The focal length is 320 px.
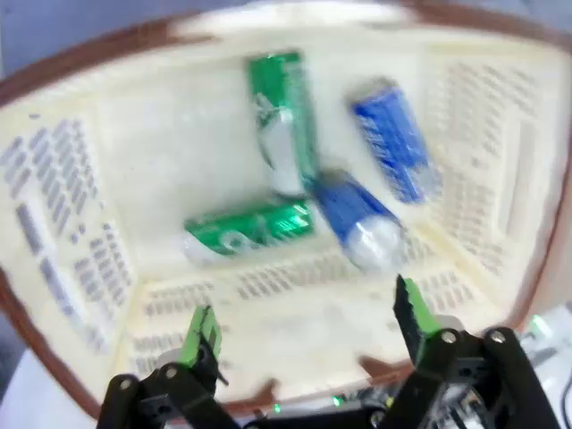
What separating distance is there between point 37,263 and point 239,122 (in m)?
0.23

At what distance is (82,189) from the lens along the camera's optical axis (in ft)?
0.84

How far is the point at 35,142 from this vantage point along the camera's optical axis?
184 millimetres

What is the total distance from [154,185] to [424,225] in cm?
32.5

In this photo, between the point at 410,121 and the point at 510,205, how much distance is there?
125mm

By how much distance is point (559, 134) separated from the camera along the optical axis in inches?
6.23

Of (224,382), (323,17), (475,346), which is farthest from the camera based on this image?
(224,382)

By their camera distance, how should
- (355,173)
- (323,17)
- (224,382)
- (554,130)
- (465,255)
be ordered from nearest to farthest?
(323,17) → (554,130) → (224,382) → (465,255) → (355,173)

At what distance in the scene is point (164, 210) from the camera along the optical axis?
1.117ft

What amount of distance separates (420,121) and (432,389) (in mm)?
326

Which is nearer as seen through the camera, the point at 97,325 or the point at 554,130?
the point at 554,130

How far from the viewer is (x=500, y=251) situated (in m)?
0.25

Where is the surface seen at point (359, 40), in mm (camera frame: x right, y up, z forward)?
(74, 181, 288)

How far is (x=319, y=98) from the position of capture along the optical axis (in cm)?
31.3

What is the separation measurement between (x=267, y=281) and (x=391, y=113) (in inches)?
8.42

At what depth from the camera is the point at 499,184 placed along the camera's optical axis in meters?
0.24

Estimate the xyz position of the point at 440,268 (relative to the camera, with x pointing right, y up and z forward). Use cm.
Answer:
(16.6, -5.3, 32.1)

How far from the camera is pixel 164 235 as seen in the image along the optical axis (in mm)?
353

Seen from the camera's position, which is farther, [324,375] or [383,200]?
[383,200]

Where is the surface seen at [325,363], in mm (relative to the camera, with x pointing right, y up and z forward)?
(30, -112, 235)

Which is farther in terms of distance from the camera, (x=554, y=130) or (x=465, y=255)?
(x=465, y=255)

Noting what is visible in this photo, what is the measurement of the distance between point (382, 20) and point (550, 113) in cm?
15.1

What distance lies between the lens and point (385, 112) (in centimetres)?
27.9
